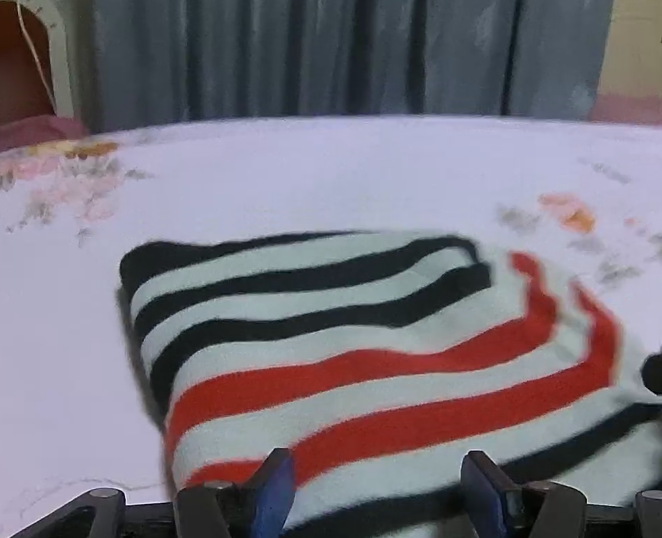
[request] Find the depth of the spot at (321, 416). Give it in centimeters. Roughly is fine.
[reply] Maybe 18cm.
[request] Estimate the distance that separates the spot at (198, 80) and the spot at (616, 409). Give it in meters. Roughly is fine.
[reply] approx 1.28m
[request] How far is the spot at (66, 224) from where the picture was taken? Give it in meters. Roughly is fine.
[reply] Approximately 0.32m.
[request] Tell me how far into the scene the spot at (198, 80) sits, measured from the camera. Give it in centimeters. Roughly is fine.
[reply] 126cm.
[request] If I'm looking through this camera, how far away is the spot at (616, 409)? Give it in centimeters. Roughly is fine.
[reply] The depth is 20cm.
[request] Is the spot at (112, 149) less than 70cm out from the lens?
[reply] Yes
